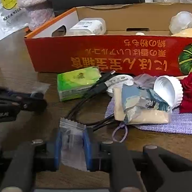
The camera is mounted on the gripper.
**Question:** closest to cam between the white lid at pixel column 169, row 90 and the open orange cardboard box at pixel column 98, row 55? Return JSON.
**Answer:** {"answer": "white lid"}

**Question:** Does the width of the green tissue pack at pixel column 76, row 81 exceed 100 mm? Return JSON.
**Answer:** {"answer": false}

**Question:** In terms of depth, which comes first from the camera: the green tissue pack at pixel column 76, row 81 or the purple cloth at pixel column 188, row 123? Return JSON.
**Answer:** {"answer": "purple cloth"}

